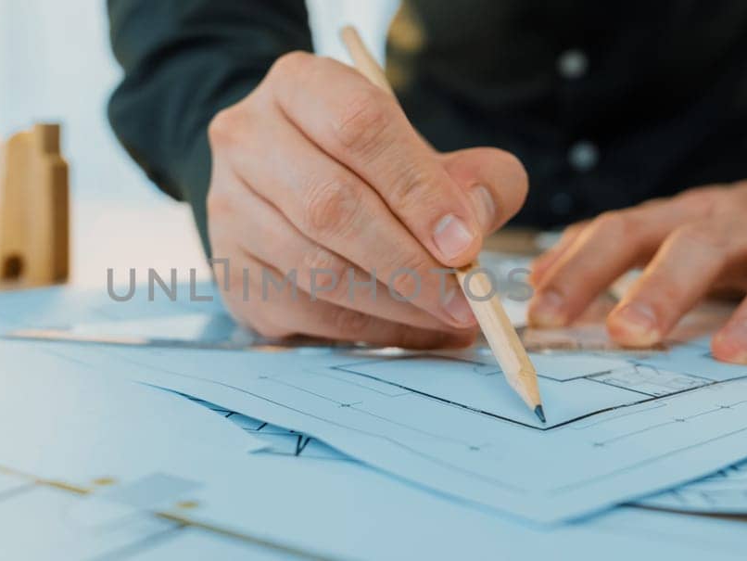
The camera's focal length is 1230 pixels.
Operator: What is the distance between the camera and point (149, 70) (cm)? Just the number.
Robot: 74.7
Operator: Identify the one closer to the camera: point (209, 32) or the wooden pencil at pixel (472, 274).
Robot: wooden pencil at pixel (472, 274)
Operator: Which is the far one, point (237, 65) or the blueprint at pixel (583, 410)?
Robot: point (237, 65)
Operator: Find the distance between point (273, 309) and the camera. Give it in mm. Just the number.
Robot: 573
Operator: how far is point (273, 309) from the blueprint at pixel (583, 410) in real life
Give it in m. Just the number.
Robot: 0.178
